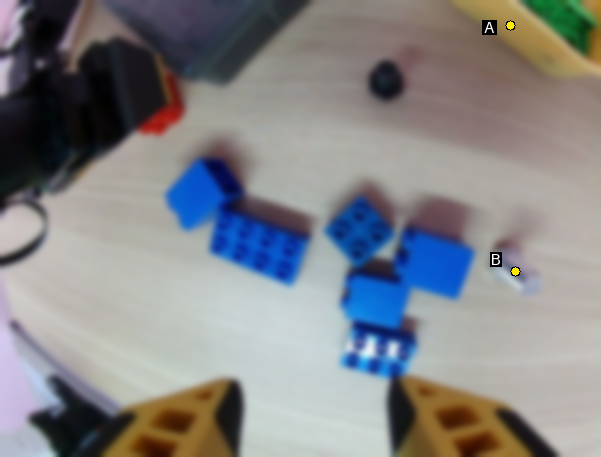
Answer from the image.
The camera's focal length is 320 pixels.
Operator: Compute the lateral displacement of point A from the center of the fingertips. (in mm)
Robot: right: 118 mm
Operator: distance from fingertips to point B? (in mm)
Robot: 144 mm
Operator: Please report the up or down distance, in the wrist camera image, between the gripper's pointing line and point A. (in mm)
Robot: up: 141 mm
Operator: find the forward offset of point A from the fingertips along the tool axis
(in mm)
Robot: 110 mm
